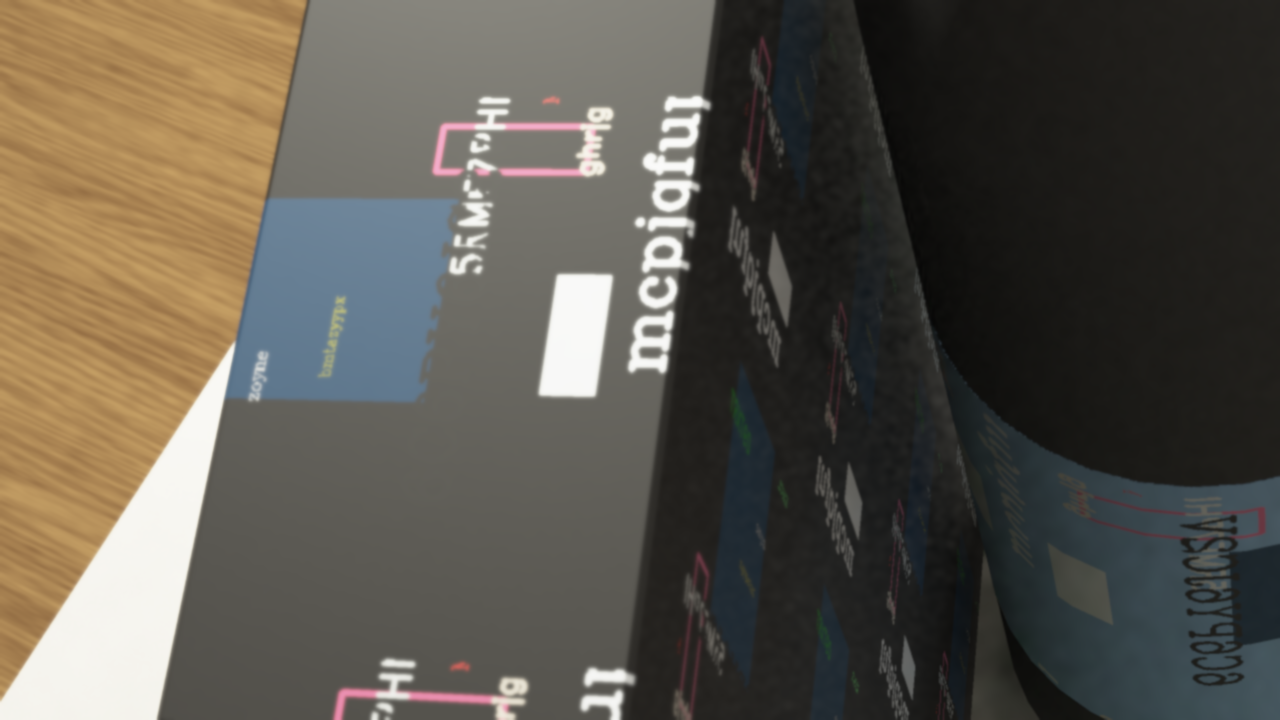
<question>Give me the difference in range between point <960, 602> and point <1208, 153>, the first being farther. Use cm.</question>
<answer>20.7 centimetres</answer>
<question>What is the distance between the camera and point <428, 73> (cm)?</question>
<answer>33.2 centimetres</answer>
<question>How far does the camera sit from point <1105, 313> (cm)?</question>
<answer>37.9 centimetres</answer>
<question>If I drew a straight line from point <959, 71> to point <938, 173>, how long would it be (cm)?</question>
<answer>2.0 centimetres</answer>
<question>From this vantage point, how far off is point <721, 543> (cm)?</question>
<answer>33.3 centimetres</answer>
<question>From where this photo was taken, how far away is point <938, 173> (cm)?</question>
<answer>37.5 centimetres</answer>
